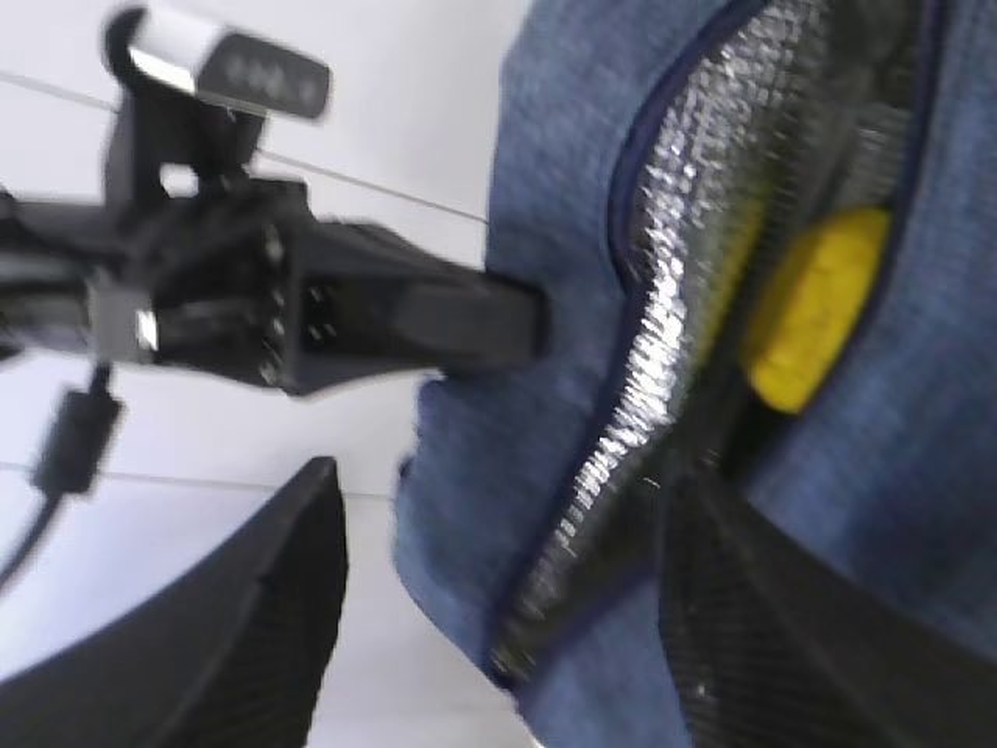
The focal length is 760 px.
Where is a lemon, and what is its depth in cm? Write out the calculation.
Location: (813, 304)
Endpoints: (762, 400), (858, 208)
Size in the image = sqrt((858 - 762)**2 + (400 - 208)**2) = 215 px
Real size ~ 5.8 cm
Distance = focal length * real size / size in the image = 760 * 5.8 / 215 = 20.5 cm
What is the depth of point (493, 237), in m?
0.207
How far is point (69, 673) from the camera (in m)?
0.067
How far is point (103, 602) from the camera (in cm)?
73.4
